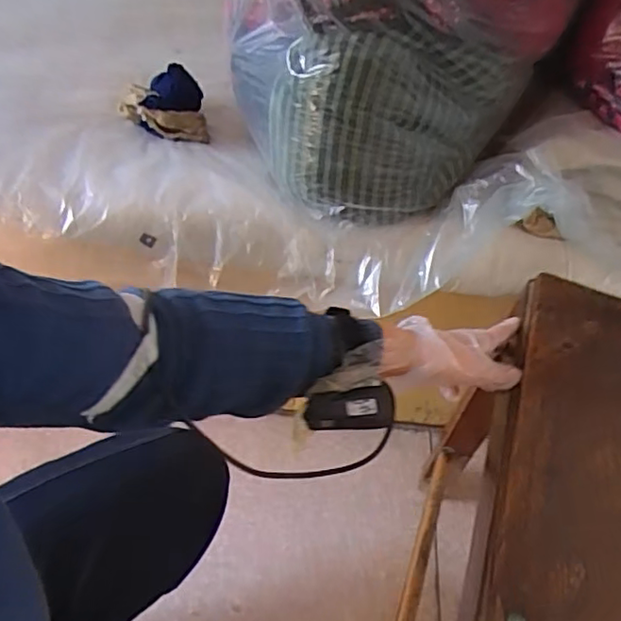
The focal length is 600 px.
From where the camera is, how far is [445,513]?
96.5 centimetres

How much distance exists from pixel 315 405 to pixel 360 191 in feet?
0.89

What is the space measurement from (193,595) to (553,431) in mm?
578

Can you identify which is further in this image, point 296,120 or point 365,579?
point 365,579

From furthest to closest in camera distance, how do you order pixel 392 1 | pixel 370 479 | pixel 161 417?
pixel 370 479 > pixel 392 1 > pixel 161 417

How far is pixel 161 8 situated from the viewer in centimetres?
102.2

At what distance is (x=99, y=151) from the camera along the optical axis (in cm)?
75.5

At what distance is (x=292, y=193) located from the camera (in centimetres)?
68.4

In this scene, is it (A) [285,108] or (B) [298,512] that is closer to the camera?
(A) [285,108]

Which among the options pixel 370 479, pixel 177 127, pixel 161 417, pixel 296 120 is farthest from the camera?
pixel 370 479

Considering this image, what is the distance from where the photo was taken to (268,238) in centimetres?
69.1

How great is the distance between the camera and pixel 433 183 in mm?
682

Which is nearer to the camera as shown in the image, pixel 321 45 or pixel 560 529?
pixel 560 529

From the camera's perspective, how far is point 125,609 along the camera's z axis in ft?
2.02

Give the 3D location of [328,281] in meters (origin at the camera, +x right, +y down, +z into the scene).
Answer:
(0.022, -0.034, 0.721)

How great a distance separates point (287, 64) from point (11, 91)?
1.425ft

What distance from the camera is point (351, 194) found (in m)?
0.66

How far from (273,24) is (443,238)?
291 mm

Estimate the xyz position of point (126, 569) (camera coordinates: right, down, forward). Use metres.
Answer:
(-0.196, 0.277, 0.625)

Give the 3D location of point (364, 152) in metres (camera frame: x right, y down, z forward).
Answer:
(0.056, -0.165, 0.634)

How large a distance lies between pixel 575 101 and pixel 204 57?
53.0 cm

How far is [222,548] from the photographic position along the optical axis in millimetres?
876

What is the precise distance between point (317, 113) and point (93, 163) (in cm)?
29.5
